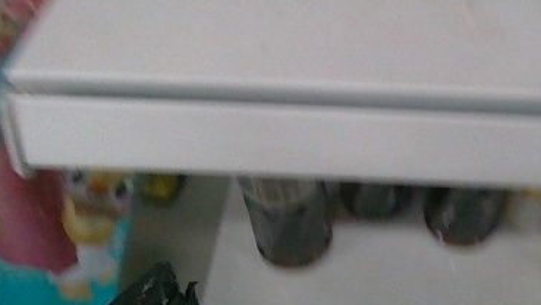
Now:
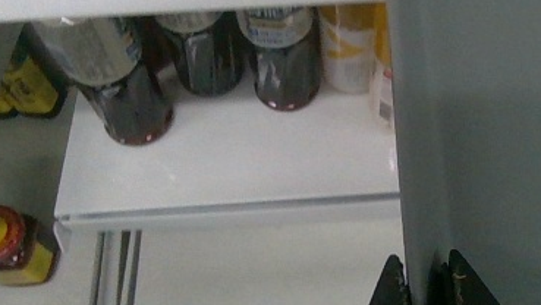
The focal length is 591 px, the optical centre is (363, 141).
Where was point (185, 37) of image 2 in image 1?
hidden
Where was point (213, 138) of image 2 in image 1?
[376, 270]
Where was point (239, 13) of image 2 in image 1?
hidden
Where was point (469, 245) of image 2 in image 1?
on the gripper
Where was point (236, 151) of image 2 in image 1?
[403, 290]
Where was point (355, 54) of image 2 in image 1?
out of view
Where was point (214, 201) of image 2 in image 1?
out of view
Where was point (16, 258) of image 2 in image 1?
out of view
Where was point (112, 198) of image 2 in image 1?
out of view
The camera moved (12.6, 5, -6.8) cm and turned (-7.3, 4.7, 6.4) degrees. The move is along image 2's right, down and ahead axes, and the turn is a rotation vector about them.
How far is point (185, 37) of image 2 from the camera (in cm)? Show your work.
In image 1: hidden, so can't triangulate
Depth ≈ 52.4 cm
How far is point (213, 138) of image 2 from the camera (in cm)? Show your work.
In image 1: (376, 270)
Lens distortion: small
Corrected for the turn = (376, 270) rotated by (7.3, -4.7, -6.4) degrees = (338, 193)
Shift in x = 338 − 213 = 125 px
Pixels from centre = 338 − 363 = -25 px
Depth = (focal length × move right − pixels from centre × move ahead) ÷ shift = (591 × 12.6 − (-25) × (-6.8)) ÷ 125 = (7446.6 − 170) ÷ 125 = 7276.6 ÷ 125 = 58.2 cm
